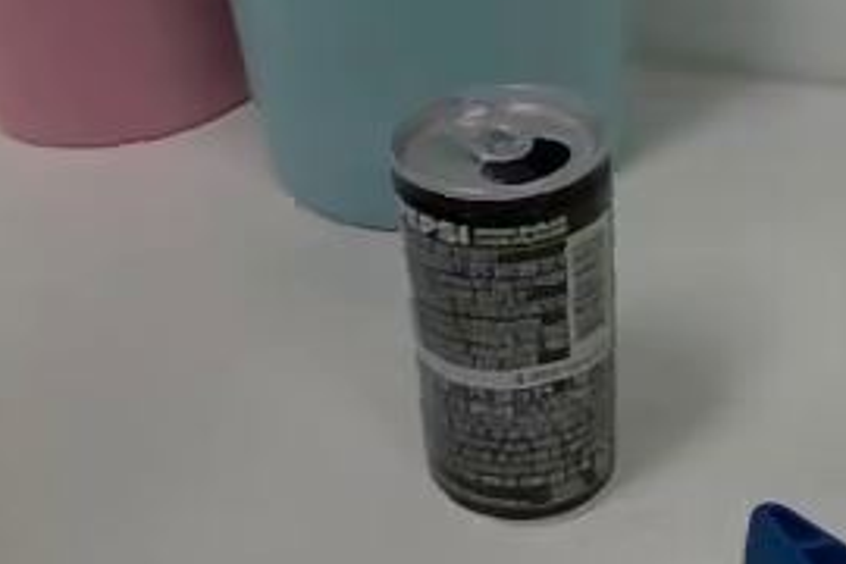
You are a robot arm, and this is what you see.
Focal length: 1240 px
[INFO] the can @ [512, 299] distance from lens (centimeters): 28.7
[INFO] the can @ [512, 299] width (centimeters): 4.9
[INFO] the can @ [512, 299] real-world length (centimeters): 11.3
